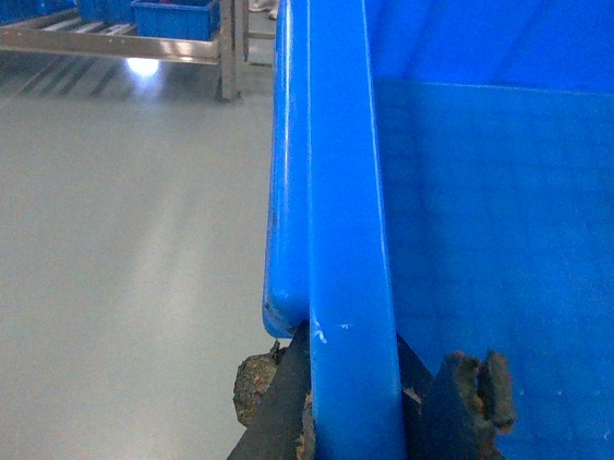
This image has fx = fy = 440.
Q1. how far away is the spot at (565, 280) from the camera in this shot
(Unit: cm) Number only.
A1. 26

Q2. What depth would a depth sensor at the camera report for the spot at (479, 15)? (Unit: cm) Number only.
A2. 26

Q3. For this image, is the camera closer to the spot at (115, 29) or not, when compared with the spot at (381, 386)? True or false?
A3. False.

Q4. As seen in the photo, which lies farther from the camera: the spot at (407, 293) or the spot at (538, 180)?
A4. spot at (538, 180)

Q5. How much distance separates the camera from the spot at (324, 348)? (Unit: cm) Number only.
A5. 7

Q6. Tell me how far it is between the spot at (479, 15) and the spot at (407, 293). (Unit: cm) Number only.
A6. 16

